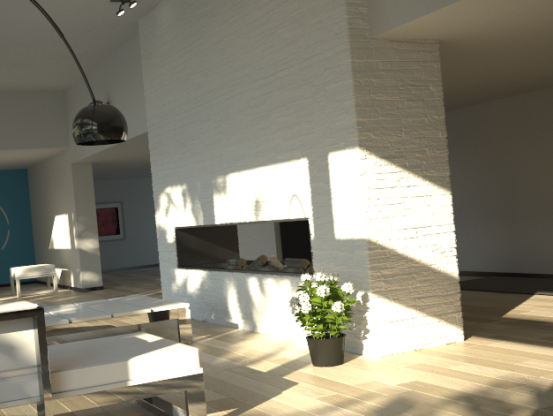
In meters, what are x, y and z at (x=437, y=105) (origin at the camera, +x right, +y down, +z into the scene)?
(1.03, -0.66, 5.14)

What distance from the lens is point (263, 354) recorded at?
5.21m

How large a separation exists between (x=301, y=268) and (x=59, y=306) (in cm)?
209

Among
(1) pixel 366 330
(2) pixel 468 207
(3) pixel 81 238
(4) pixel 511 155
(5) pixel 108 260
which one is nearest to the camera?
(1) pixel 366 330

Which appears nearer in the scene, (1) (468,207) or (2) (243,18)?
(2) (243,18)

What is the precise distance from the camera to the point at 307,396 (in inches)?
155

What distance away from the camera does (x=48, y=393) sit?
303 cm

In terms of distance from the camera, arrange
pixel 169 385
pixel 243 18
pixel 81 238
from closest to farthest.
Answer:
pixel 169 385, pixel 243 18, pixel 81 238

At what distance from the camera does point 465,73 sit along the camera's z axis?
6700 millimetres

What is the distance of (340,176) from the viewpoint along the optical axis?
502 cm

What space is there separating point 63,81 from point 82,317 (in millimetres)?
6194

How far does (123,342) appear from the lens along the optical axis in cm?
377

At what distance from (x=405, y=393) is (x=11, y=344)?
75.0 inches

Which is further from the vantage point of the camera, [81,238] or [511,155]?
[81,238]

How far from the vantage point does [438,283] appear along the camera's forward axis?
16.6ft

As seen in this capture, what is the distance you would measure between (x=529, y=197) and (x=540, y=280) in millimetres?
902

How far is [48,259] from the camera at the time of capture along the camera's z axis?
13.6m

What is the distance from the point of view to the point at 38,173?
13.8 meters

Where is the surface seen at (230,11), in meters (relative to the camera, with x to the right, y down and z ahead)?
(-0.36, -1.55, 6.19)

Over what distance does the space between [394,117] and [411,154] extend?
255 millimetres

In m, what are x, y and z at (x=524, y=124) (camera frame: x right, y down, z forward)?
(2.60, -0.88, 8.46)

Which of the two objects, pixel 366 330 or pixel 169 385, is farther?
pixel 366 330

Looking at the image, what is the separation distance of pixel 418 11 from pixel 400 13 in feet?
0.52
